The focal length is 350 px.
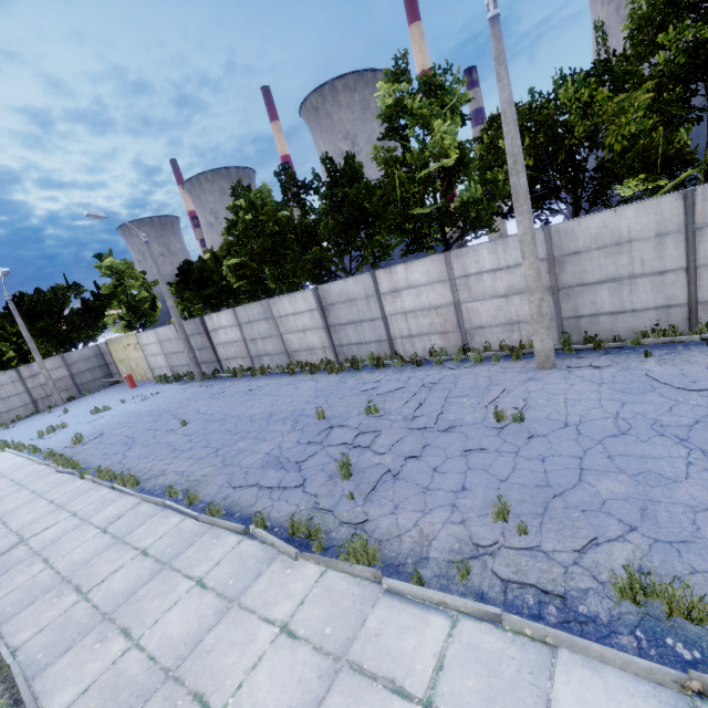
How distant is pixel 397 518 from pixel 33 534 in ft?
30.0

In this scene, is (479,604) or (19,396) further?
(19,396)

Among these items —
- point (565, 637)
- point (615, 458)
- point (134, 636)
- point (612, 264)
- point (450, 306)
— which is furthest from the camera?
point (450, 306)

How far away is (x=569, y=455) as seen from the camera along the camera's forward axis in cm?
624

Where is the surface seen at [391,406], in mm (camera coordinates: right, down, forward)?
(1084, 1537, 10352)

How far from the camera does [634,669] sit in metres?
3.16

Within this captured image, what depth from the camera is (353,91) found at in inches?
3103

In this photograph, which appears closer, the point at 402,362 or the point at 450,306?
the point at 450,306

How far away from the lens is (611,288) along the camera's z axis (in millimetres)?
9945

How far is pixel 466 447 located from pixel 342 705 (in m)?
4.62

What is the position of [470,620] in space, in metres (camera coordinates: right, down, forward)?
(1.33, 3.02, 4.02)

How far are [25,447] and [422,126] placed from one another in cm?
2227

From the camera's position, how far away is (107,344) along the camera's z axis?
2975cm

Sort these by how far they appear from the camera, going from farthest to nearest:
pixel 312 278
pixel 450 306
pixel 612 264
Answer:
pixel 312 278
pixel 450 306
pixel 612 264

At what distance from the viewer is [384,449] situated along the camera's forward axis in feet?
26.4

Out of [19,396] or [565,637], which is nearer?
[565,637]

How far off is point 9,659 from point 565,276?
14.1 metres

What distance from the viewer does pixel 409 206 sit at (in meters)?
15.3

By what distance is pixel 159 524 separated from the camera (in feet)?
25.1

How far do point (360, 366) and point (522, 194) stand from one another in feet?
27.6

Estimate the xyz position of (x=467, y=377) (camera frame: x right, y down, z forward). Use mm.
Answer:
(3481, 730, 10867)

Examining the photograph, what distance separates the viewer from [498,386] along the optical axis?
9.68m

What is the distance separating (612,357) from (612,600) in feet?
24.4
